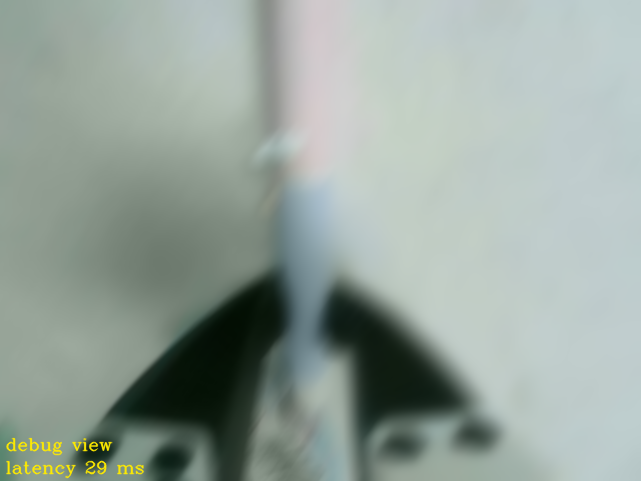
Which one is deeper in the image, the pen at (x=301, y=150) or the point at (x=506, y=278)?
point at (x=506, y=278)
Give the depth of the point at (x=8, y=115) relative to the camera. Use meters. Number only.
0.110
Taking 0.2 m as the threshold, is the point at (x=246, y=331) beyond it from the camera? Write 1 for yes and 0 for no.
0
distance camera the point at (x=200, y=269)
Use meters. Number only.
0.135
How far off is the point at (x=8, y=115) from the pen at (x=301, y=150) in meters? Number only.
0.072
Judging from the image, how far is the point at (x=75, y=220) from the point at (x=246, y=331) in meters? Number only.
0.059
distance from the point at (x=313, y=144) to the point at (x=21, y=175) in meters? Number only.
0.077
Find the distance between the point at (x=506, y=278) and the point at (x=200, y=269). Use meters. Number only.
0.100
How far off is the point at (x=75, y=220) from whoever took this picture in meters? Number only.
0.126
